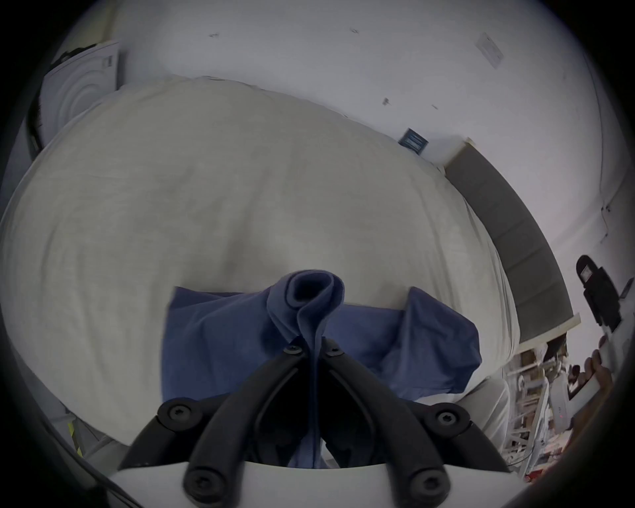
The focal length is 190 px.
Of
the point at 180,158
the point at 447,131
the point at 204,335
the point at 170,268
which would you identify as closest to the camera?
the point at 204,335

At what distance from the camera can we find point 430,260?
386mm

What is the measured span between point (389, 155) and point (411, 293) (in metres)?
0.588

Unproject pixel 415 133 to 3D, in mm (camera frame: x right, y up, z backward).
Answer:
(596, 748, -896)

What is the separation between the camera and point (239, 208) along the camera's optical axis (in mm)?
243

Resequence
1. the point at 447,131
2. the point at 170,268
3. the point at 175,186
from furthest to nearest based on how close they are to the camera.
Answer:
the point at 447,131
the point at 175,186
the point at 170,268

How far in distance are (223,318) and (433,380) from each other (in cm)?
31.6

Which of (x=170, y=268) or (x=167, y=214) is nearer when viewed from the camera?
(x=170, y=268)

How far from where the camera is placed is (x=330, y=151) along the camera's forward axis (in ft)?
1.440

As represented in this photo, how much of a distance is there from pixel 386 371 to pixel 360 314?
0.088 metres

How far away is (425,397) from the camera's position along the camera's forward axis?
21.4 centimetres

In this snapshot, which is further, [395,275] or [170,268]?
[395,275]

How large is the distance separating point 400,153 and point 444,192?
27.2cm

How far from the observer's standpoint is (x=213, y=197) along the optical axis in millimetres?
233

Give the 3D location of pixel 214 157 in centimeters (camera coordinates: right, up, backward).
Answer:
(-18.0, 17.0, -26.9)

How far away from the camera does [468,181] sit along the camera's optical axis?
0.797 metres

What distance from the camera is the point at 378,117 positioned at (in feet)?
2.757

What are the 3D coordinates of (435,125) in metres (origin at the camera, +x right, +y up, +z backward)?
(0.721, 0.796, -0.830)

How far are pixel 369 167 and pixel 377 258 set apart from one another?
0.307 meters

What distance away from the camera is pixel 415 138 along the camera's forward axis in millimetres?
925

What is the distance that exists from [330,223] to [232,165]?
0.195m

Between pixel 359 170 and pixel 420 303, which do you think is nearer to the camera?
pixel 420 303

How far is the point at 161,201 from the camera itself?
0.194 metres
